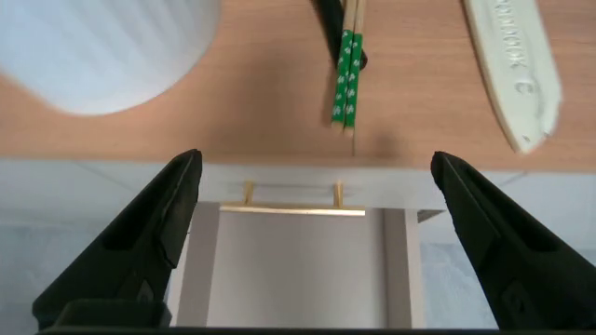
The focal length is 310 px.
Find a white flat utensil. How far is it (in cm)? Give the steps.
Pixel: (512, 75)
Edges: (484, 80), (553, 58)
Apparent size = sqrt((553 - 484)^2 + (80 - 58)^2) = 72 px
True size: about 4.6 cm
Distance = focal length * true size / apparent size = 310 * 4.6 / 72 = 19.8 cm
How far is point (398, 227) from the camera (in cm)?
49.1
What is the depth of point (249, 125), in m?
0.214
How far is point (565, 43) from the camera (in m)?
0.222
